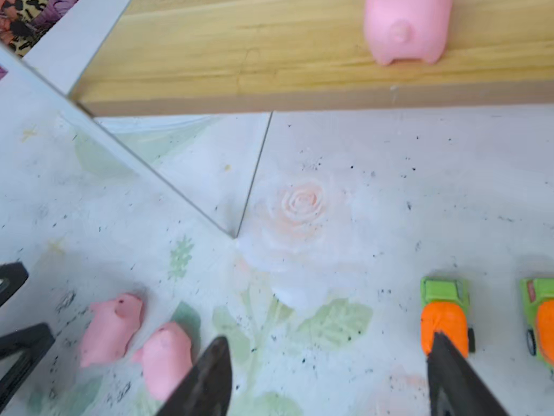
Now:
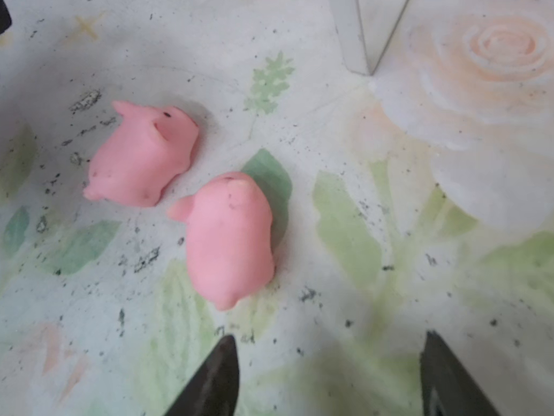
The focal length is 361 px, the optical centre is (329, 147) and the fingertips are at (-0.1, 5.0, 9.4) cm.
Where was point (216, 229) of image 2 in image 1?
[158, 360]
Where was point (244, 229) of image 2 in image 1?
[173, 355]
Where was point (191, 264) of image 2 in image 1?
[149, 385]
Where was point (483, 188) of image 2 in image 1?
[295, 290]
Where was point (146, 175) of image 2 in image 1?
[115, 341]
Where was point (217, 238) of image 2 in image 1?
[160, 365]
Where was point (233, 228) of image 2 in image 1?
[167, 357]
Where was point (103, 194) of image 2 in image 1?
[92, 361]
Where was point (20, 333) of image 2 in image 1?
out of view
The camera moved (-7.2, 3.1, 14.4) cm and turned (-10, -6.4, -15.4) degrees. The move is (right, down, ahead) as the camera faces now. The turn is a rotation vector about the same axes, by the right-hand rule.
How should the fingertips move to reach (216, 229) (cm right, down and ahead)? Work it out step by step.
In image 1: (158, 360)
Lens distortion: small, but non-square pixels can throw off triangulation
Depth by eye ≈ 12.3 cm
Right of the camera ≈ -3.8 cm
Down from the camera ≈ 2.6 cm
From the fingertips = (right, down, depth) − fingertips = (-3.8, 2.6, 12.3) − (-0.1, 5.0, 9.4) = (-3.7, -2.4, 2.9) cm
Would closing now pinch that exact spot? no
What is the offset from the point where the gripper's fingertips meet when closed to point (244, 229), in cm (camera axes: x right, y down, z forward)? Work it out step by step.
In image 1: (173, 355)
Lens distortion: small
Without the rotation = (173, 355) rotated by (10, 6.4, 15.4) degrees = (192, 235)
Shift in x = 192 − 244 = -52 px
Pixels from centre = 192 − 329 = -137 px
Depth = (focal length × move right − pixels from centre × move ahead) ÷ shift = (361 × (-7.2) − (-137) × 14.4) ÷ (-52) = (-2599.2 − (-1972.8)) ÷ (-52) = -626.4 ÷ (-52) = 12.0 cm
Right of the camera ≈ -2.8 cm
Down from the camera ≈ 2.6 cm
From the fingertips = (right, down, depth) − fingertips = (-2.8, 2.6, 12.0) − (-0.1, 5.0, 9.4) = (-2.7, -2.4, 2.6) cm
Would closing now pinch that exact spot? no
